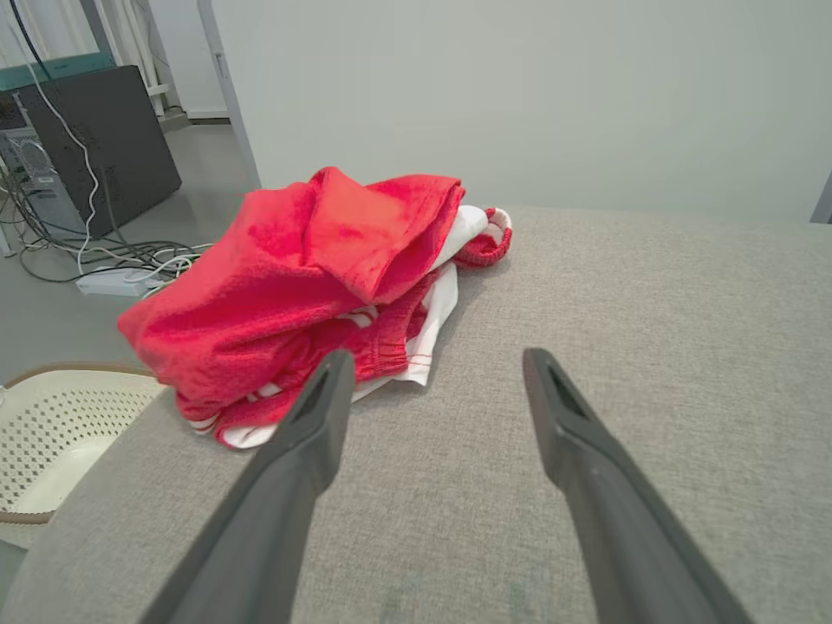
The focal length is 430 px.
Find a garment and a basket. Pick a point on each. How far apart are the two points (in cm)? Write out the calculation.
Garment: pixel (303, 276), depth: about 19.7 cm
Basket: pixel (16, 442), depth: about 61.4 cm
Difference across the image: about 62.6 cm
Depth difference = 61.4 - 19.7 = 41.7 cm
Distance = sqrt(difference across the image^2 + depth difference^2) = sqrt(62.6^2 + 41.7^2) = 75.2 cm
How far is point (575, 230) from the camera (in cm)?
39.6
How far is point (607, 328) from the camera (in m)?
0.26
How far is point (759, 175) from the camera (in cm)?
60.3
